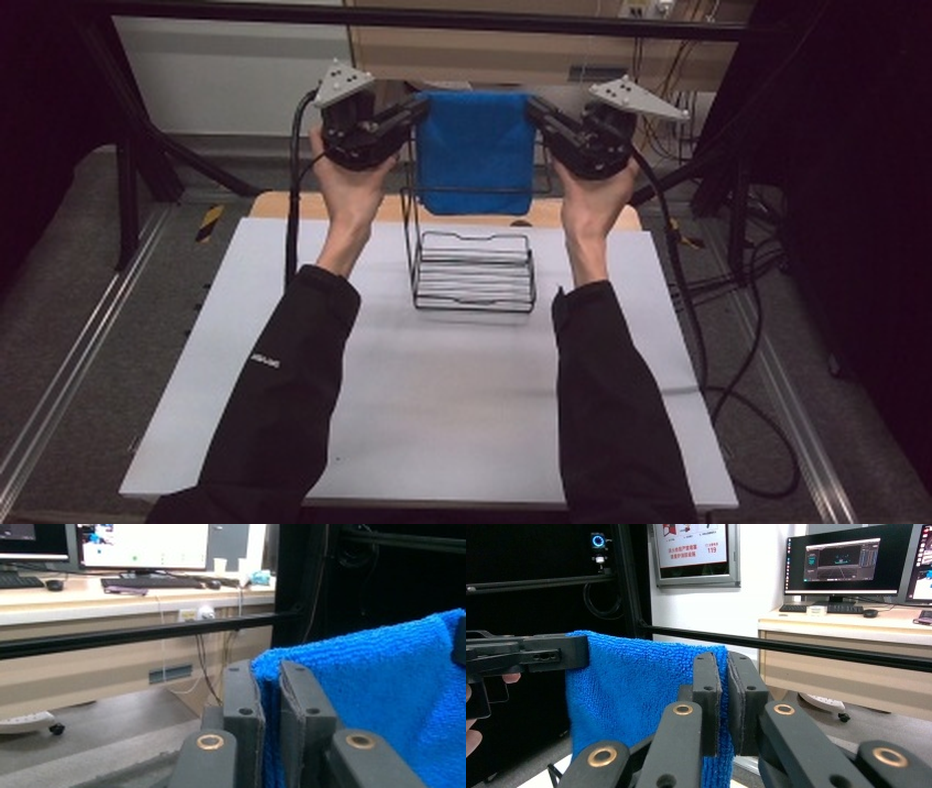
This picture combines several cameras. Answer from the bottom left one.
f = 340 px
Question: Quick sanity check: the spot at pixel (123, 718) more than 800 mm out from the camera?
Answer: yep

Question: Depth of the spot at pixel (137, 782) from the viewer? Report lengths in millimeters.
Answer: 1392

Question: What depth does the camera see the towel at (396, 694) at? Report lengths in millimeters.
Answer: 154

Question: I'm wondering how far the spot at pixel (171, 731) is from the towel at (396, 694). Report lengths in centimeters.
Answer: 169.9

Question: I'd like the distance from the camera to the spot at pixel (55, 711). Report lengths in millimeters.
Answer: 1832

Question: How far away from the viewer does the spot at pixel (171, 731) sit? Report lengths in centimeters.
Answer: 176.1

